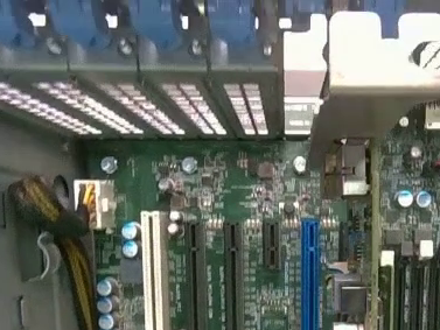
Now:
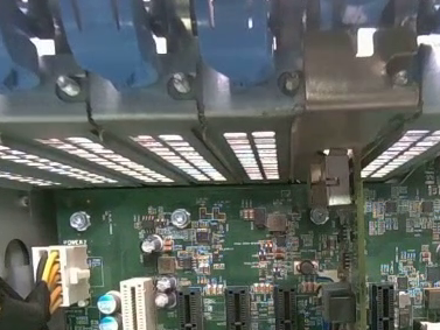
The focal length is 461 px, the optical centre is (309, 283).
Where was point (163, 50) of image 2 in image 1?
[186, 26]
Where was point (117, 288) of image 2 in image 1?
[137, 219]
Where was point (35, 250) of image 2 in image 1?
[76, 182]
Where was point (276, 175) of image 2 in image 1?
[265, 130]
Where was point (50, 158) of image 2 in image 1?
[102, 103]
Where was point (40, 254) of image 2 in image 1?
[80, 186]
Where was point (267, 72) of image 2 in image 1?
[251, 40]
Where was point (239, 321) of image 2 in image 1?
[234, 247]
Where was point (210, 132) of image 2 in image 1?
[215, 83]
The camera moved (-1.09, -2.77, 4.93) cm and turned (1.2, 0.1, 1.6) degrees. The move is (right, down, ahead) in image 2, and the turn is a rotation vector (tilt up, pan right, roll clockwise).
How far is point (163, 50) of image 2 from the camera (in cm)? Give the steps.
In image 1: (186, 26)
Lens distortion: small
Without the rotation = (186, 26) rotated by (-1.2, -0.1, -1.6) degrees = (180, 42)
Parallax in x = 180 − 163 = 17 px
Pixels from centre = 180 − 309 = -129 px
Depth = (focal length × move right − pixels from centre × move ahead) / parallax = (461 × (-1.09) − (-129) × 4.93) / 17 = (-502.49 − (-635.97)) / 17 = 133.48 / 17 = 7.9 cm
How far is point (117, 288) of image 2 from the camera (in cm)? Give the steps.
In image 1: (137, 219)
Lens distortion: small
Without the rotation = (137, 219) rotated by (-1.2, -0.1, -1.6) degrees = (135, 234)
Parallax in y = 234 − 288 = -54 px
Pixels from centre = 234 − 283 = -49 px
Depth = (focal length × move down − pixels from centre × move ahead) / parallax = (461 × (-2.77) − (-49) × 4.93) / (-54) = (-1276.97 − (-241.57)) / (-54) = -1035.4 / (-54) = 19.2 cm
